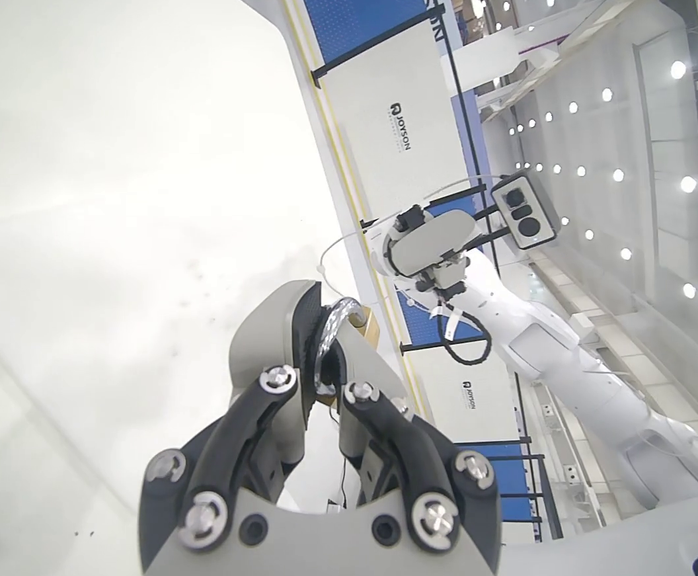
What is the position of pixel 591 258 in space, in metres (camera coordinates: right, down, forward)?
(4.621, -0.564, 6.204)

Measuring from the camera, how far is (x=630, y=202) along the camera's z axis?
196.64 inches

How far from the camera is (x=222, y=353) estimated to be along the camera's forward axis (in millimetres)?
293

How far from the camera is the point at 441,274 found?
0.804 feet

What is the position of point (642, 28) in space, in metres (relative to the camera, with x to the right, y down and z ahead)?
(3.733, -3.303, 3.943)

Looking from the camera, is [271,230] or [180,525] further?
[271,230]

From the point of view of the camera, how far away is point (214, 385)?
0.276 meters

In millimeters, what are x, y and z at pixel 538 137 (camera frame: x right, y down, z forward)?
(3689, -2934, 6452)

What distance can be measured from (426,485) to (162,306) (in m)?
0.244

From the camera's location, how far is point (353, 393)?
0.090 meters

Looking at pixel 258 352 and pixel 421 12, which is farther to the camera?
pixel 421 12

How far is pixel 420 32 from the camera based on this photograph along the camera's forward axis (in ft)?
8.038

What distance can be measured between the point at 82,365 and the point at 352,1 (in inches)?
126.55

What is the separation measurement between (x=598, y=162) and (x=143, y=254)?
23.307 feet

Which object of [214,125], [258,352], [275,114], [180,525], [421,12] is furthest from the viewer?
[421,12]

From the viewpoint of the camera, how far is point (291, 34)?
8.239ft

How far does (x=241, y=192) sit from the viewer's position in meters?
0.372

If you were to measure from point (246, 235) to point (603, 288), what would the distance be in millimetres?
7354

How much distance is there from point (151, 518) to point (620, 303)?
7.302 metres

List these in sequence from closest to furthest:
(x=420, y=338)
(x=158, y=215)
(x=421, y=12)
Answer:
(x=158, y=215), (x=421, y=12), (x=420, y=338)

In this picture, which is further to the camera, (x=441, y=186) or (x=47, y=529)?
(x=441, y=186)

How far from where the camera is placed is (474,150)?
2.671 meters

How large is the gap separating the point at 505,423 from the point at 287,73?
3.959 meters
